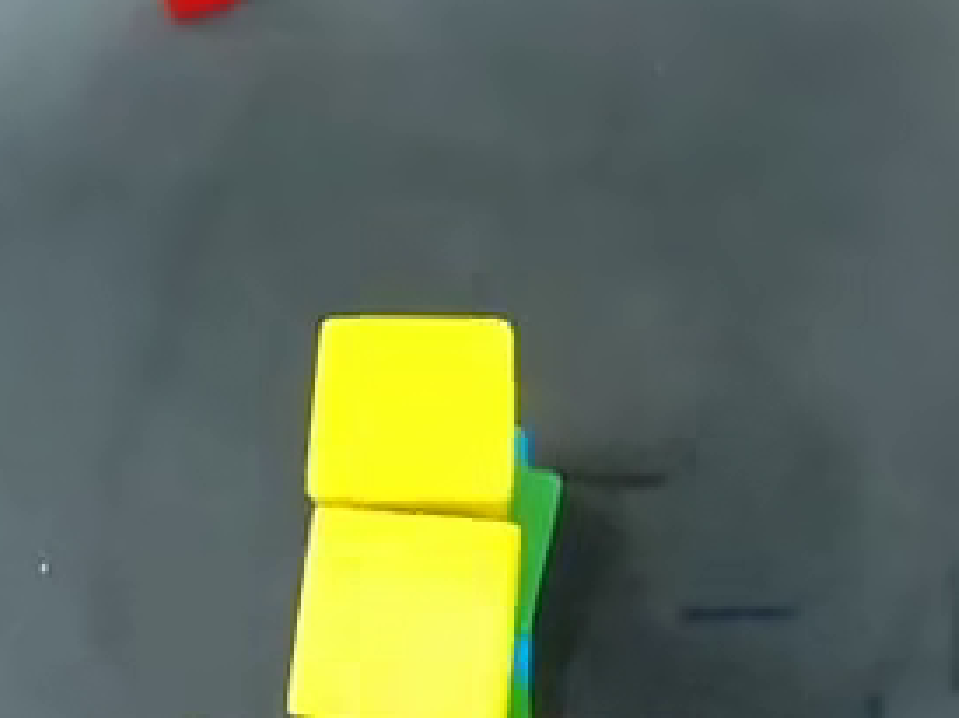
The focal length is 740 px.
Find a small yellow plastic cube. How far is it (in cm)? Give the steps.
Pixel: (407, 632)
Edges: (301, 609), (513, 632)
Size in the image = √((513 - 301)² + (632 - 609)²) = 213 px
Actual size ≈ 3.0 cm
Distance from the camera = focal length × actual size / size in the image = 740 × 3.0 / 213 = 10.4 cm
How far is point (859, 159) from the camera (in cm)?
23.4
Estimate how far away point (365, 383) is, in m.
0.11
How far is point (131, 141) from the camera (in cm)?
24.4
